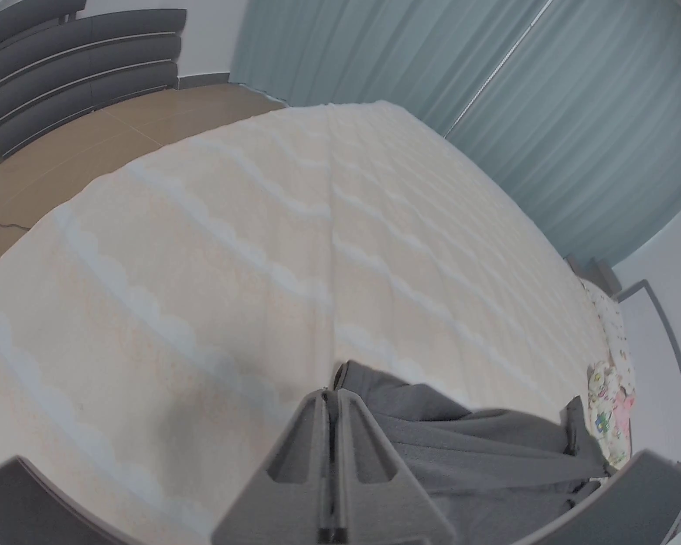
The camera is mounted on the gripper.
**Question:** Tell me how far into the scene the point at (493,362) sits, measured from the camera. No need to be exact.
**Answer:** 22 centimetres

**Question:** Give me the range from the camera to the point at (453,355). No need to be exact.
**Answer:** 20 centimetres

**Question:** depth of the point at (200,118) relative to the point at (242,277), how much more
No need to be exact.
**Answer:** 87 centimetres

**Question:** Camera distance of the point at (341,243)? No need to be exact.
**Answer:** 21 centimetres

**Question:** What depth would a depth sensor at the camera report for the point at (151,304)? No need to be exact.
**Answer:** 11 centimetres

**Question:** Determine whether the point at (409,268) is located at a distance greater than 10 centimetres from the camera. (yes/no)
**Answer:** Yes

**Question:** Let me check the distance from the point at (151,304) to the point at (493,362). No need to be exact.
**Answer:** 32 centimetres

